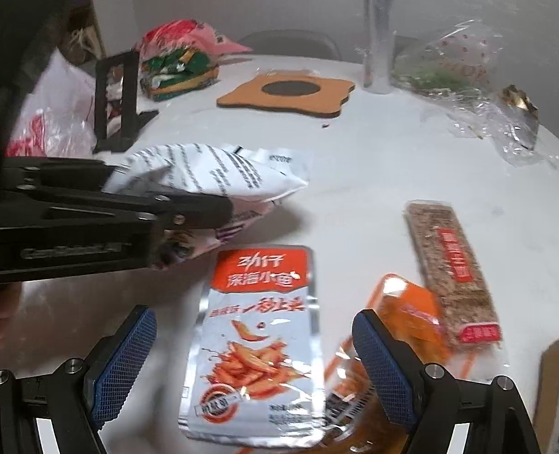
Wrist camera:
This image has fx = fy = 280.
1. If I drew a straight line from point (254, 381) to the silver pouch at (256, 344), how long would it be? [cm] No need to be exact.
2 centimetres
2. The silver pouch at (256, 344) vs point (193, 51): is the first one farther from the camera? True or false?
false
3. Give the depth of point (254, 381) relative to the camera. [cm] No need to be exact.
12 centimetres
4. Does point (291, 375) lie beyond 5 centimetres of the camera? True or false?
true
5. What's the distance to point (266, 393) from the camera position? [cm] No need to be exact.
11 centimetres
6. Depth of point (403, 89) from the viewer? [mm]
442 millimetres
